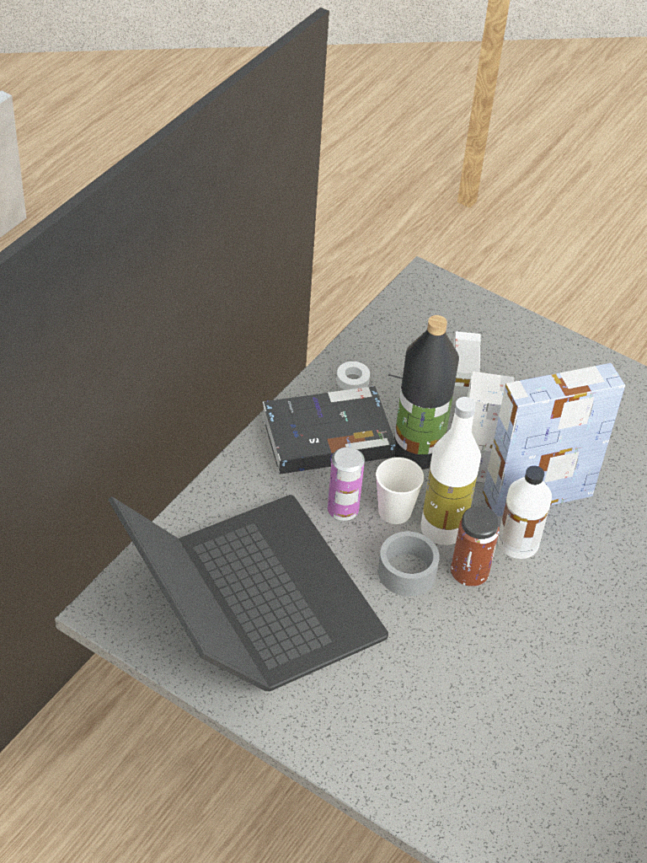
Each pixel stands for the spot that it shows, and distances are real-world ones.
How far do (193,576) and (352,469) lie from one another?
0.306 m

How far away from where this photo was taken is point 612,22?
4768 millimetres

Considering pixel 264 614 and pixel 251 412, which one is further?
pixel 251 412

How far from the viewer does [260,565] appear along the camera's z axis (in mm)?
2409

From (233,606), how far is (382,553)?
0.827ft

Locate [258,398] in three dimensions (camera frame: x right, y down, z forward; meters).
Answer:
(-0.142, -0.072, 3.251)

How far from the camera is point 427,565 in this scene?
2443 mm

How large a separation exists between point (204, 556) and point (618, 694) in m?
0.688

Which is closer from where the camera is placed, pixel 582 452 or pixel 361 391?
pixel 582 452

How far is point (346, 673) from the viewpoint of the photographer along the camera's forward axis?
2.295 m

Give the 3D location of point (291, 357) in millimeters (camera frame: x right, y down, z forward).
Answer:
(-70, -163, 3306)

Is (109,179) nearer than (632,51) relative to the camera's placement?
Yes

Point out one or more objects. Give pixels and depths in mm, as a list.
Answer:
- bottle [525,514]: 2379 mm

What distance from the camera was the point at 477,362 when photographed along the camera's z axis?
2.642m

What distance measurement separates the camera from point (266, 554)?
2.423 metres

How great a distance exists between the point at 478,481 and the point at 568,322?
1431 mm

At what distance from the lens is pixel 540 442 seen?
240.2 centimetres

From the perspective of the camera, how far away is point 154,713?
3049 mm
